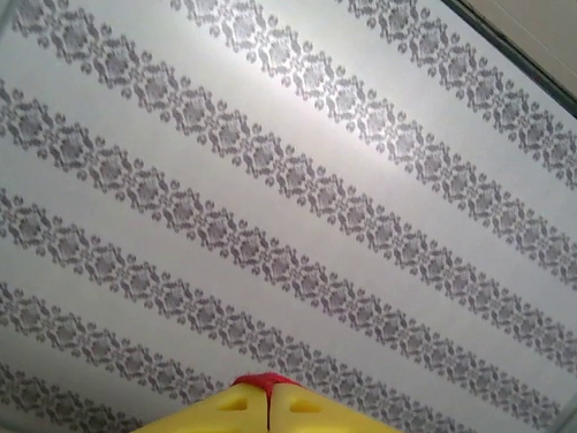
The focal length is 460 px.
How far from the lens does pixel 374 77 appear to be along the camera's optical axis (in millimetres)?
685

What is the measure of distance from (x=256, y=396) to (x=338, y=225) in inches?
25.96

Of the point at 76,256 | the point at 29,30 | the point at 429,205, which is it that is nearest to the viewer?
the point at 29,30

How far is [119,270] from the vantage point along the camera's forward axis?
684 millimetres

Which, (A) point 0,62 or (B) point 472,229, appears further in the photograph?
(B) point 472,229

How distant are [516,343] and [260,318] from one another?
495 millimetres

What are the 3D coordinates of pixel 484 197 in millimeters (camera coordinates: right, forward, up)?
(325, 771, 31)

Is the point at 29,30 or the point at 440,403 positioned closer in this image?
the point at 29,30

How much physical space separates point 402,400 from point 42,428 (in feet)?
2.125

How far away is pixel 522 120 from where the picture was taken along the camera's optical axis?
0.749 metres

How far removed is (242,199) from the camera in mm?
693

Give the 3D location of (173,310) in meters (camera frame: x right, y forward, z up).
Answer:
(-0.186, 0.718, -0.152)

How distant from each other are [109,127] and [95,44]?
0.354 feet

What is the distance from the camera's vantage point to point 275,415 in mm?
74

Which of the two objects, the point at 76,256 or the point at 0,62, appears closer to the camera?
the point at 0,62

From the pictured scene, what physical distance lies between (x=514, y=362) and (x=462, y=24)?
616 millimetres

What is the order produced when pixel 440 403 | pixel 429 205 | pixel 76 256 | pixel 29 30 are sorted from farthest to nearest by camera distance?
1. pixel 440 403
2. pixel 429 205
3. pixel 76 256
4. pixel 29 30

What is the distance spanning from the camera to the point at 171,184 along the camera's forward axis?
666 millimetres

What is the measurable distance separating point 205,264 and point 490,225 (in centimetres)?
48.4

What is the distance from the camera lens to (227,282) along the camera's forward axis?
0.724 m

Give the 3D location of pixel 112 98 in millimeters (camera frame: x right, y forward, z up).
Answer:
(-242, 619, 162)

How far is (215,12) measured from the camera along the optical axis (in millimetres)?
617

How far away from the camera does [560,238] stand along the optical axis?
81.9 cm
